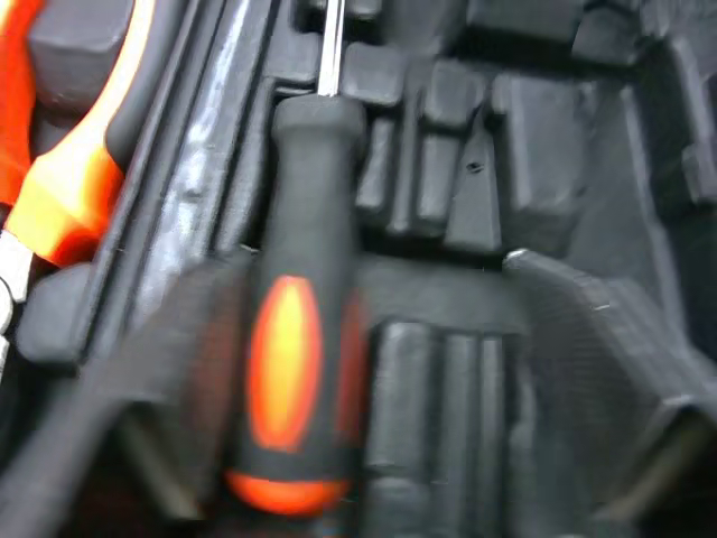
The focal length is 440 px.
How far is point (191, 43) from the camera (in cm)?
11.0
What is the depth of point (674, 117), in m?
0.128
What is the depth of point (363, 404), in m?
0.100
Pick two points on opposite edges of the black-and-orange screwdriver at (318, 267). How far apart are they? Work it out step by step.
Real size: about 9.2 cm
Opposite edges: (287, 513), (340, 97)
Size in the image = sqrt((340 - 287)^2 + (513 - 97)^2) = 419 px
